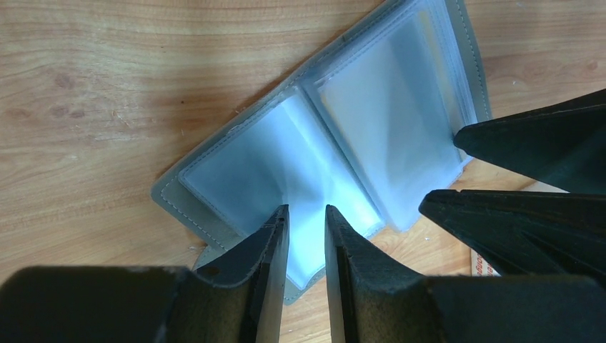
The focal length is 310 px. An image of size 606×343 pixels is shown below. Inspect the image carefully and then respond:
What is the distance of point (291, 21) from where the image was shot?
0.121 m

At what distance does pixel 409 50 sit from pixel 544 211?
0.081 metres

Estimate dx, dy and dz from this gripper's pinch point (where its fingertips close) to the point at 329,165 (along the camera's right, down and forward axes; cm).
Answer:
(1.2, -2.2, 0.0)

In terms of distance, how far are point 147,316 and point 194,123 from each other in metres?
0.104

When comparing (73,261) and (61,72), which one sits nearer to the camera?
(61,72)

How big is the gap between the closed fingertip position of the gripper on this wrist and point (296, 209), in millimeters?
6

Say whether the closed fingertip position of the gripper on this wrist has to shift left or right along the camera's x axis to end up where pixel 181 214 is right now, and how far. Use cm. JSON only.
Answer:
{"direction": "left", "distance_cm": 5.5}

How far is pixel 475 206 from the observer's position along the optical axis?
0.111 m

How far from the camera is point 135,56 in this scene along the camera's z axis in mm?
108

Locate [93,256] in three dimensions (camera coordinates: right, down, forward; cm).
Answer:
(-9.3, 3.6, 13.2)

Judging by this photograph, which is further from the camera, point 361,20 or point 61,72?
point 361,20

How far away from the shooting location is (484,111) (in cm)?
16.5

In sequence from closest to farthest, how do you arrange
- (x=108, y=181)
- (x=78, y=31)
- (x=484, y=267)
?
(x=78, y=31)
(x=108, y=181)
(x=484, y=267)

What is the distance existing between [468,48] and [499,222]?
88mm

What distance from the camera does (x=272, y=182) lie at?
0.143 meters

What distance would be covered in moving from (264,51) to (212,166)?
0.168ft

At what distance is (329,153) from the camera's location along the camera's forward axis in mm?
147

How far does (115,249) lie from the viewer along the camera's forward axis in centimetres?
13.4

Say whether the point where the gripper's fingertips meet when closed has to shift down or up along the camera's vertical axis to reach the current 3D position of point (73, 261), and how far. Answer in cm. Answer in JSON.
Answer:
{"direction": "down", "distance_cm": 2.0}

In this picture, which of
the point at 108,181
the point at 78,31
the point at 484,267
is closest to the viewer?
the point at 78,31

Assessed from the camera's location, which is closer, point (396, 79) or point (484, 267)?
point (396, 79)

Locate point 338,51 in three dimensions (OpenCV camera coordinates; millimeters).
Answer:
(12, -50, 126)

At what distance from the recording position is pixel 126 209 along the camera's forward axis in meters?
0.128

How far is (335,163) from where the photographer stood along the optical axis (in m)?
0.150

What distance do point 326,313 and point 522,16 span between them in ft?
0.663

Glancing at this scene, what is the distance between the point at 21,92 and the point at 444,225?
0.528 feet

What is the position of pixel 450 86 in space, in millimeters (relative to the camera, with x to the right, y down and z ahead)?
(69, -43, 149)
